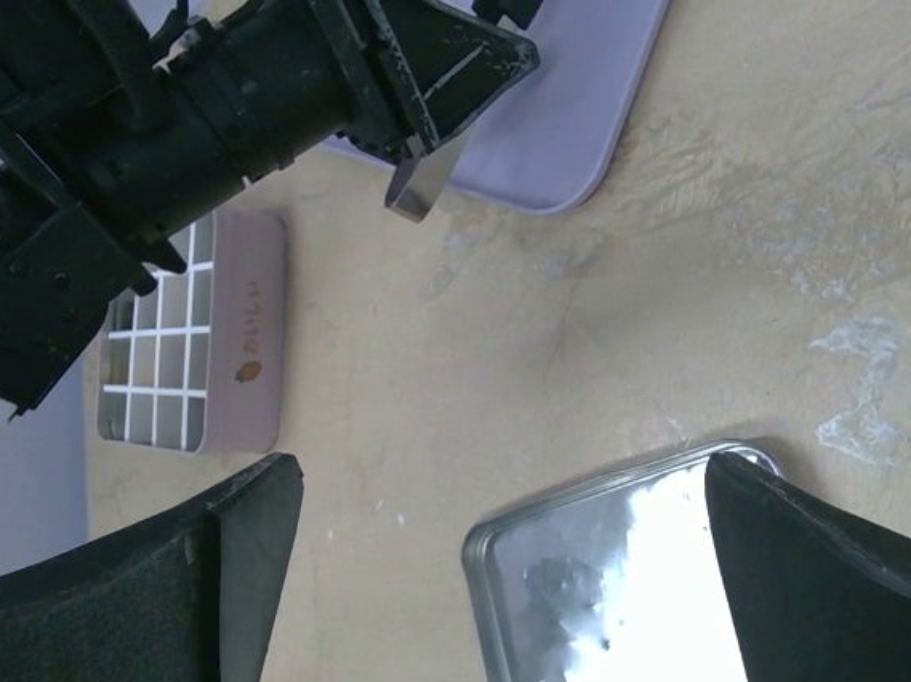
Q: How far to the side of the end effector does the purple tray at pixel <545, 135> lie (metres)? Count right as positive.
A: 0.021
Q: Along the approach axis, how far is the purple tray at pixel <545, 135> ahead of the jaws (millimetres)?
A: 261
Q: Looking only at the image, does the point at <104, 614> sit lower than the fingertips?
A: yes
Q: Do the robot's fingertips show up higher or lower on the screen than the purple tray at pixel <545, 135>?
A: lower
